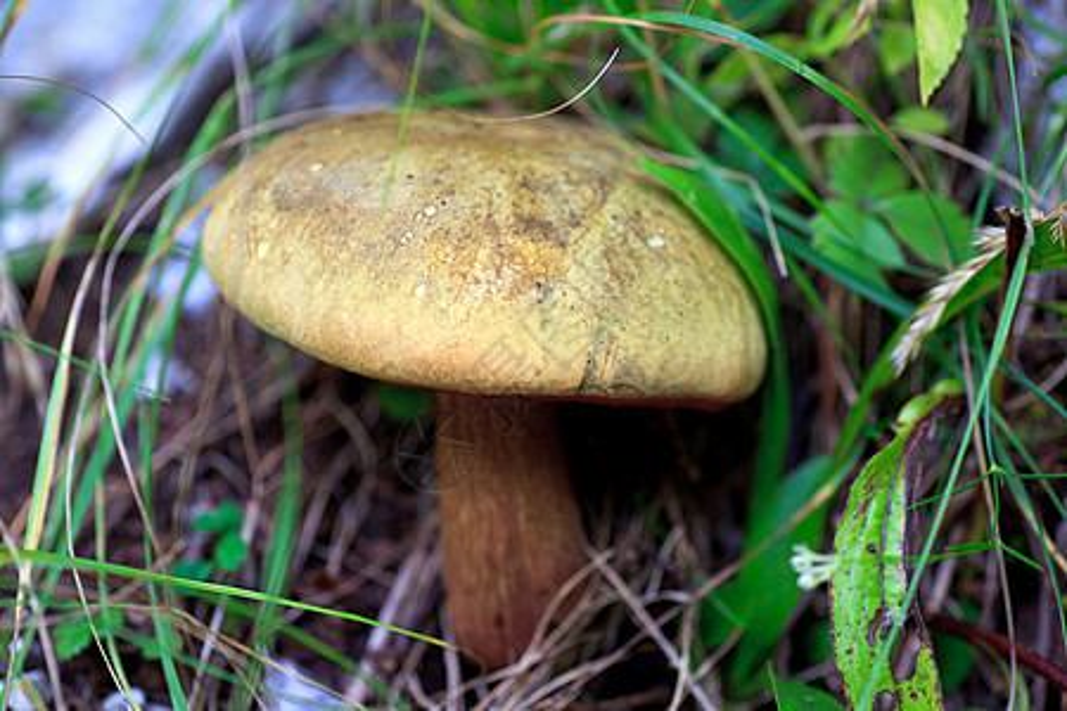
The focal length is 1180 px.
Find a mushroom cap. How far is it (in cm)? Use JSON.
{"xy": [482, 264], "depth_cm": 20.9}
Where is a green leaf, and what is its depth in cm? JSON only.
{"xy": [857, 240], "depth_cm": 24.6}
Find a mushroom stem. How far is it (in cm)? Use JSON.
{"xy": [503, 520], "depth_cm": 26.3}
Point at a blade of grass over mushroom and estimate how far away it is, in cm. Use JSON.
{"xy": [767, 306], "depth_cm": 24.1}
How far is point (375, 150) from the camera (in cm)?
22.9
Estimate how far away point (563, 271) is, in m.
0.211
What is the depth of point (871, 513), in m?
0.214
